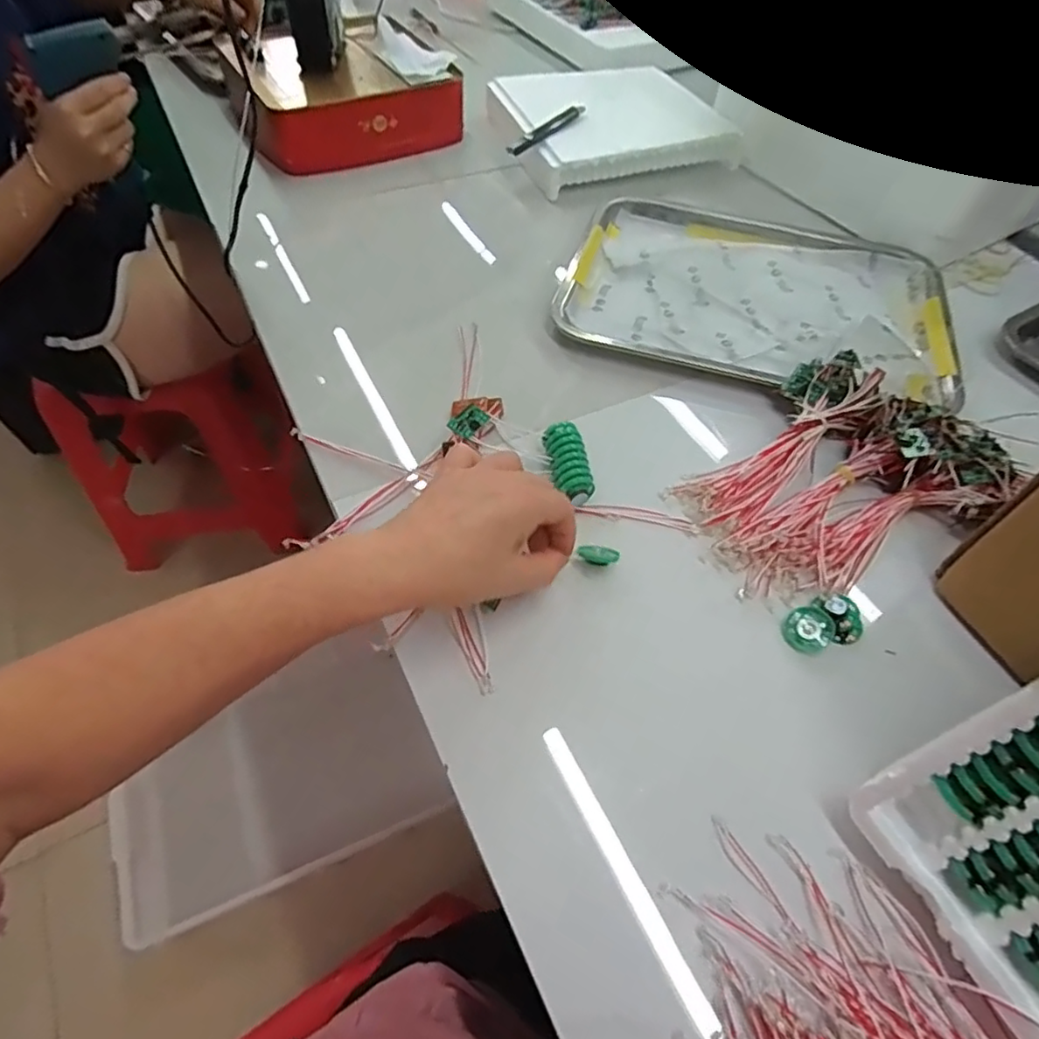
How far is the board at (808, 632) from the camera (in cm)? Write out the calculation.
Opposite edges: (780, 629), (835, 629)
True size ~ 3.5 cm
Size in the image = 835 - 780 = 55 px
Focal length ~ 610 px
Depth = focal length * true size / size in the image = 610 * 3.5 / 55 = 38.8 cm
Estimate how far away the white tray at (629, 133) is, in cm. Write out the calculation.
Opposite edges: (500, 137), (728, 120)
True size ~ 28.0 cm
Size in the image = sqrt((728 - 500)**2 + (137 - 120)**2) = 229 px
Depth = focal length * true size / size in the image = 610 * 28.0 / 229 = 74.6 cm
